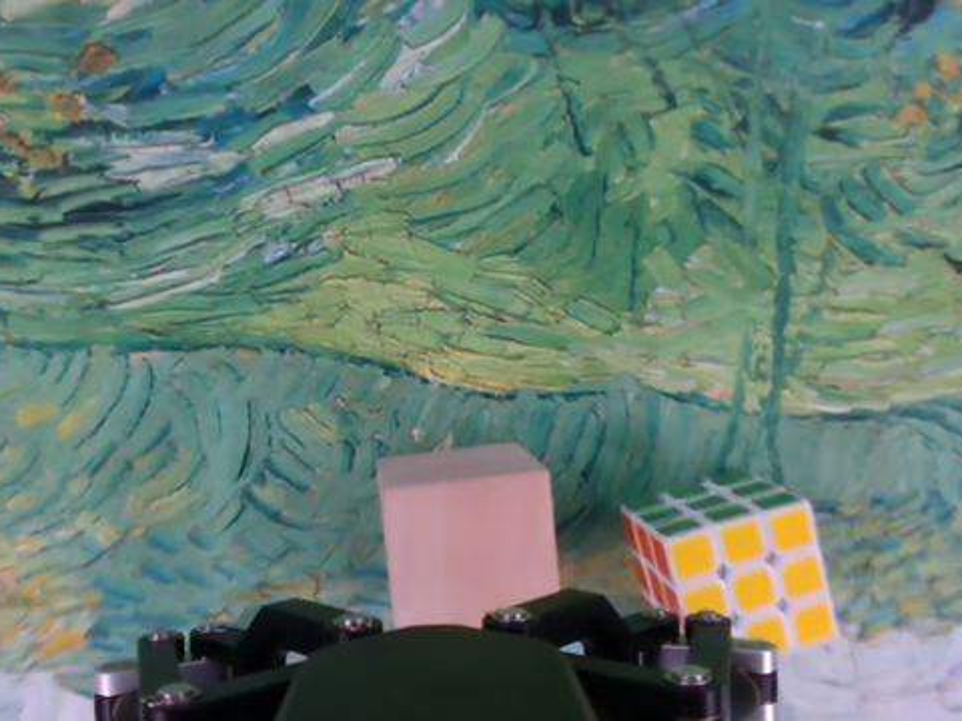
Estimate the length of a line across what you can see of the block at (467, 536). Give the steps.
Actual span ≈ 6.0 cm
Edges: (385, 546), (554, 527)
Span in the image = sqrt((554 - 385)^2 + (546 - 527)^2) = 170 px
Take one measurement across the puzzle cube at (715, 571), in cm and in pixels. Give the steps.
Actual span ≈ 6.9 cm
Edges: (642, 588), (818, 548)
Span in the image = sqrt((818 - 642)^2 + (588 - 548)^2) = 180 px
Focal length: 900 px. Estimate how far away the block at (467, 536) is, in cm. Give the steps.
Depth = focal length * actual span / span in the image = 900 * 6.0 / 170 = 31.8 cm
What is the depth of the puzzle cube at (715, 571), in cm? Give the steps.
Depth = focal length * actual span / span in the image = 900 * 6.9 / 180 = 34.5 cm
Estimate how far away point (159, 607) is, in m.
0.362
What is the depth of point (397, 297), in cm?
36.1
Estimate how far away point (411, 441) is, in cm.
36.8
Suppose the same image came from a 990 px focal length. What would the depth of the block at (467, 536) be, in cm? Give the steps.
Depth = focal length * actual span / span in the image = 990 * 6.0 / 170 = 34.9 cm
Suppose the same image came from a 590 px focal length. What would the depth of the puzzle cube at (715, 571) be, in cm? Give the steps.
Depth = focal length * actual span / span in the image = 590 * 6.9 / 180 = 22.6 cm
